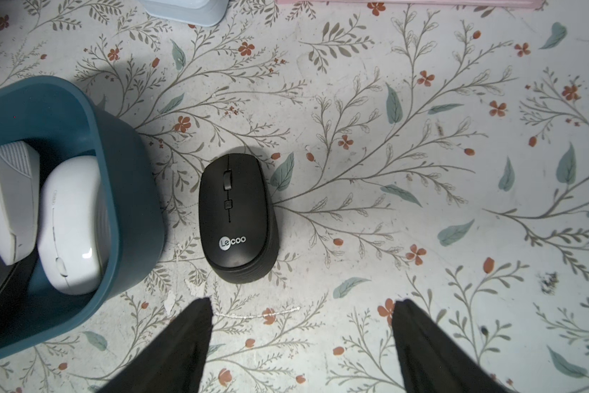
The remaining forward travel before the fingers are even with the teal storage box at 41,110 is 13.0 cm.
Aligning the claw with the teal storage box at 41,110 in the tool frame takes 21.4 cm to the left and 4.5 cm up.
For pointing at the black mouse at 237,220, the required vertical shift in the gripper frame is down.
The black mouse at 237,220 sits 10.2 cm from the gripper's fingertips.
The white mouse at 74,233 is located 20.6 cm from the end effector's fingertips.
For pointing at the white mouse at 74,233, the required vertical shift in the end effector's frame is down.
